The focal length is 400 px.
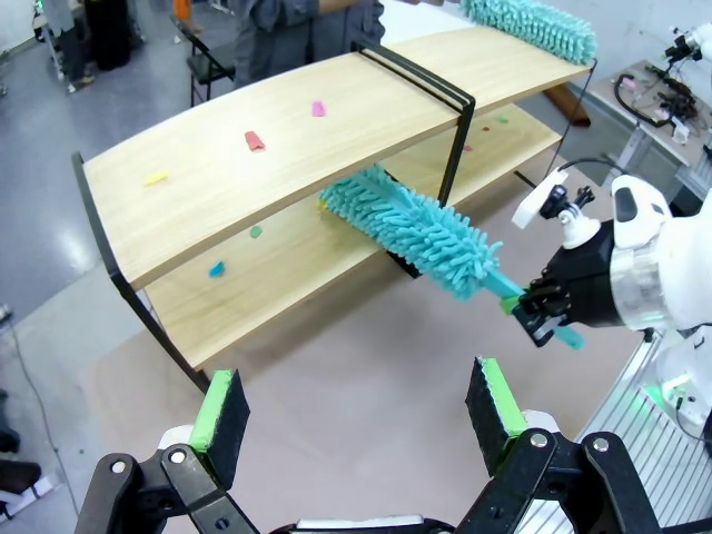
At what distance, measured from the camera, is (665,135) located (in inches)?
52.00

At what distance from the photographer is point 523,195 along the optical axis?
2.820 ft

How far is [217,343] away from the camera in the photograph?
45.5cm

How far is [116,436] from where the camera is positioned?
20.46 inches

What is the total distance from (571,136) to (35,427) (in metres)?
3.635

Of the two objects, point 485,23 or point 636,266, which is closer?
point 636,266

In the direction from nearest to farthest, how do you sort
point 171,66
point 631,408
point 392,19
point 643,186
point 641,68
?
point 643,186 < point 631,408 < point 392,19 < point 641,68 < point 171,66

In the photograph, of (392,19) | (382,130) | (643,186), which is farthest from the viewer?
(392,19)

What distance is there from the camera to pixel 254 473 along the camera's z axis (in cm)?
51.4

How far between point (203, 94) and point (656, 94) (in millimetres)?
2827

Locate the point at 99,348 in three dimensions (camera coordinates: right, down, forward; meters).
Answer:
(-1.074, 0.317, 1.438)

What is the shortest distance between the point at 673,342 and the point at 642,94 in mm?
1432

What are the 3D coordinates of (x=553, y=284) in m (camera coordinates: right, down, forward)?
(0.188, 0.011, 0.353)

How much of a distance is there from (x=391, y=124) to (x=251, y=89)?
18.0 centimetres

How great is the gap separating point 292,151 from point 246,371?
0.368m

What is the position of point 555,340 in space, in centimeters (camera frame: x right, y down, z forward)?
(35.8, 12.2, 65.7)

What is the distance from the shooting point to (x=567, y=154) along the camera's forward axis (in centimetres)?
245.0

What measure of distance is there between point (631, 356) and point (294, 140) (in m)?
0.713

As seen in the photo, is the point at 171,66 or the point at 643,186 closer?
the point at 643,186

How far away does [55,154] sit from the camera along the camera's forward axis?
2.164 m

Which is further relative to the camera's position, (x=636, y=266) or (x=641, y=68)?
(x=641, y=68)

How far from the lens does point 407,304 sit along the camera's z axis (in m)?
0.687

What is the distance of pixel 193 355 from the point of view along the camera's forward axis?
443mm
